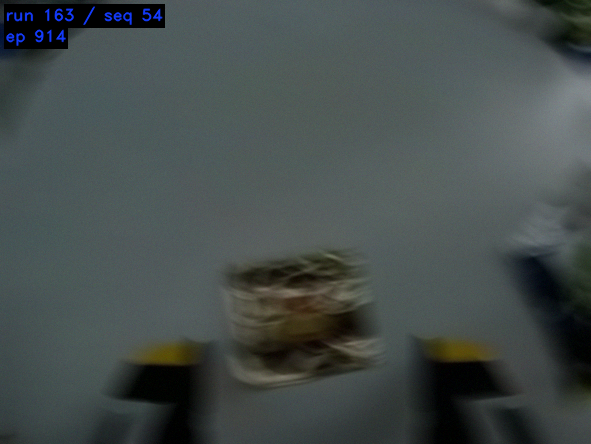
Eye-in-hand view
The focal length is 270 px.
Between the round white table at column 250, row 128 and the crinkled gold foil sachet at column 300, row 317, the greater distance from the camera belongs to the round white table.
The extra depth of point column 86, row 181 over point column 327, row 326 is four centimetres.
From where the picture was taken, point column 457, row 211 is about fifteen centimetres away.
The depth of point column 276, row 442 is ten centimetres.
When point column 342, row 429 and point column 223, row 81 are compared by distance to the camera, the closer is point column 342, row 429.
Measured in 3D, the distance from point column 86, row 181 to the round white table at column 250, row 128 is fourteen centimetres.
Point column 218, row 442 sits ten centimetres from the camera.
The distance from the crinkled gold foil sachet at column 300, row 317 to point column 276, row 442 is seven centimetres.
